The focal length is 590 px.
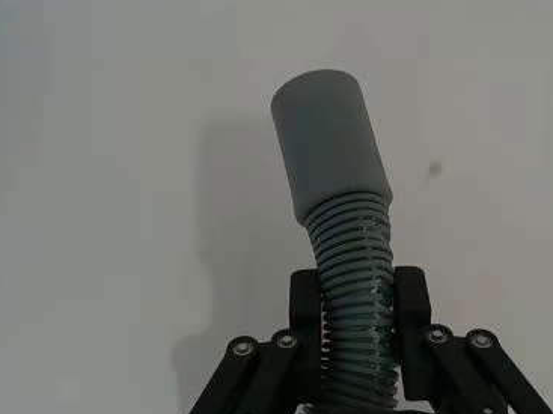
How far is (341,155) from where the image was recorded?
0.561 feet

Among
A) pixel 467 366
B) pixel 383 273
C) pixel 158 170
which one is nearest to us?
pixel 467 366

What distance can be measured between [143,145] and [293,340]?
0.399 feet

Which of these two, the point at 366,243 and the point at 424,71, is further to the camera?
the point at 424,71

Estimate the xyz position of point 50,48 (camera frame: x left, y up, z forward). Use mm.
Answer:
(96, 68, 266)

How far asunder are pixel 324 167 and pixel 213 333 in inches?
2.92

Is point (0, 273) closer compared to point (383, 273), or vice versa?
point (383, 273)

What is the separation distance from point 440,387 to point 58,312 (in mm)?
136

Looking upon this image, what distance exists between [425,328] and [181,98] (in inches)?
5.86

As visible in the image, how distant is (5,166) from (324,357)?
6.07 inches

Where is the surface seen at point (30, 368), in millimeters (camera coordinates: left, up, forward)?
(82, -54, 204)

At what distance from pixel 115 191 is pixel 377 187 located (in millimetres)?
110

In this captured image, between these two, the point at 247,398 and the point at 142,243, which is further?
the point at 142,243

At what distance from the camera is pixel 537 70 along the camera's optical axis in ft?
0.822

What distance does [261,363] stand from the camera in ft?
0.482

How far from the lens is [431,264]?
212 millimetres

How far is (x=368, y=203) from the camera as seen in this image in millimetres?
167

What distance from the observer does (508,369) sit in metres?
0.137

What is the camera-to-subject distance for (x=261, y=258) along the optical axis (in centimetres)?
21.7

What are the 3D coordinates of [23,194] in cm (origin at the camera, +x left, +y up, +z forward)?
(9.5, 0.4, 23.4)

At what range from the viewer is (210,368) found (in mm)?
201

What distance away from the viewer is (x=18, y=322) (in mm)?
211

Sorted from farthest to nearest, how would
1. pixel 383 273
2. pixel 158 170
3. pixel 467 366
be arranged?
1. pixel 158 170
2. pixel 383 273
3. pixel 467 366
